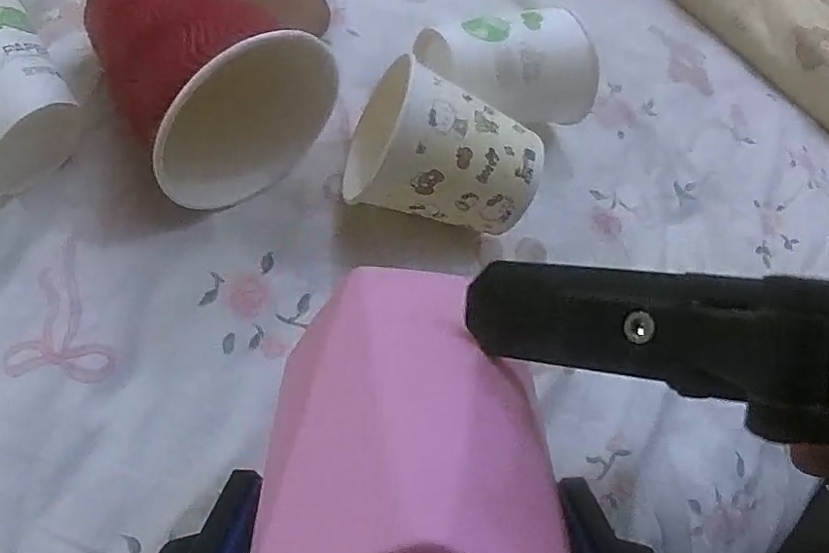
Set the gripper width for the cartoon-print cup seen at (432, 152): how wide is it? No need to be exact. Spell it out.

six centimetres

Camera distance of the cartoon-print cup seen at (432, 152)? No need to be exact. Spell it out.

twenty-three centimetres

